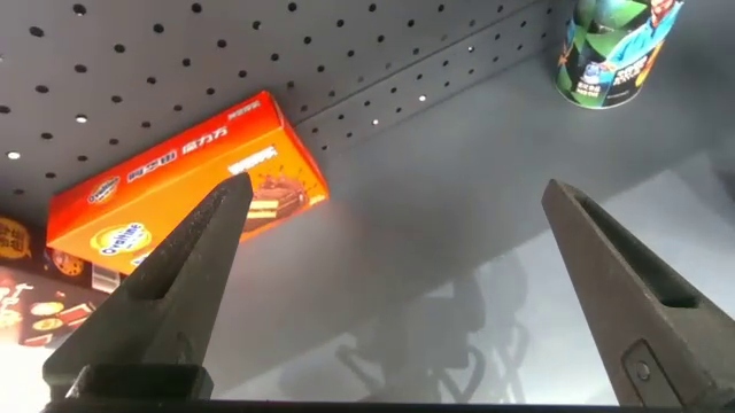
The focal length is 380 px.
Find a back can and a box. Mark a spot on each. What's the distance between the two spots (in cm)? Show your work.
Back can: pixel (609, 52), depth ≈ 25.6 cm
Box: pixel (195, 172), depth ≈ 24.4 cm
Gap in the image plane ≈ 29.2 cm
Depth gap = 25.6 - 24.4 = 1.2 cm
Total distance = √(gap in the image plane² + depth gap²) = √(29.2² + 1.2²) = 29.2 cm
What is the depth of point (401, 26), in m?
0.27
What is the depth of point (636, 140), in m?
0.29
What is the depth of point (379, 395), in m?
0.25
